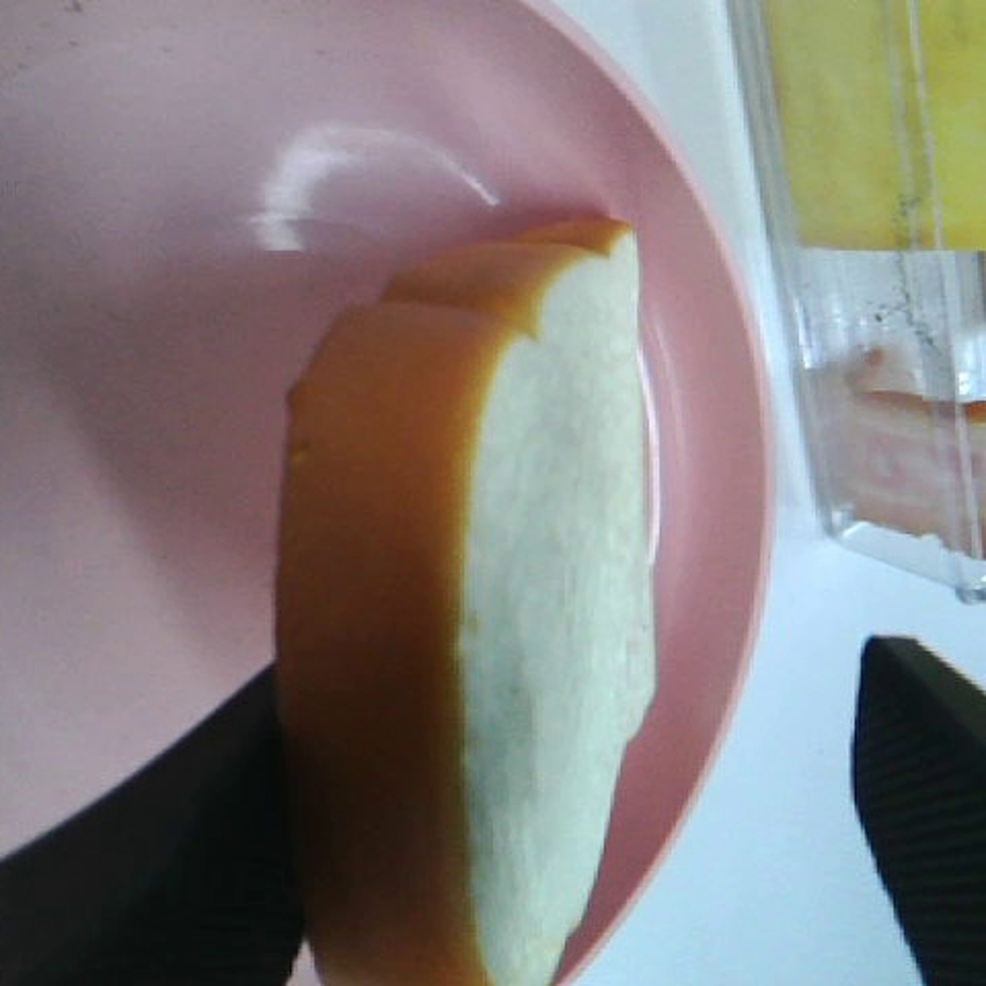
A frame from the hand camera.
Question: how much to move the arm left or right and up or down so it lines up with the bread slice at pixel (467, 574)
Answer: 0.011 meters left and 0.032 meters up

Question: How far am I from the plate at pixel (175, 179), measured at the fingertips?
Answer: about 0.111 meters

